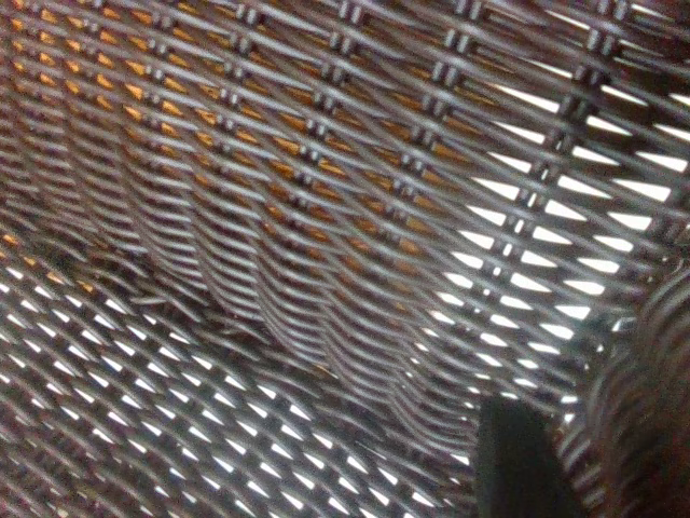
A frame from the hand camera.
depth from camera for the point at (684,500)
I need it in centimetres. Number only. 11.6
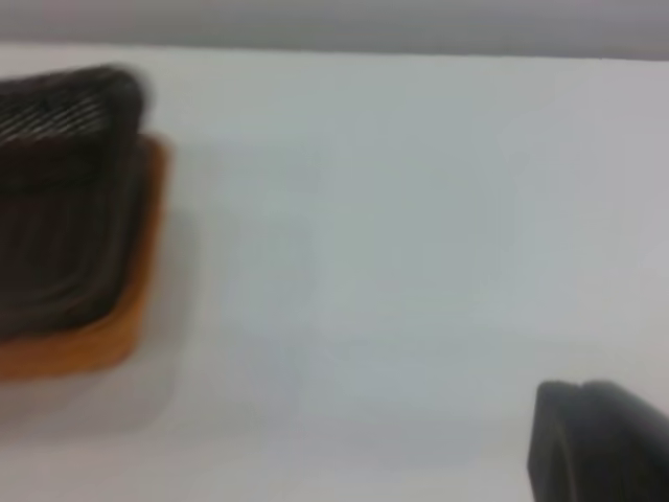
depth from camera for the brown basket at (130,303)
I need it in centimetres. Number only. 43.5
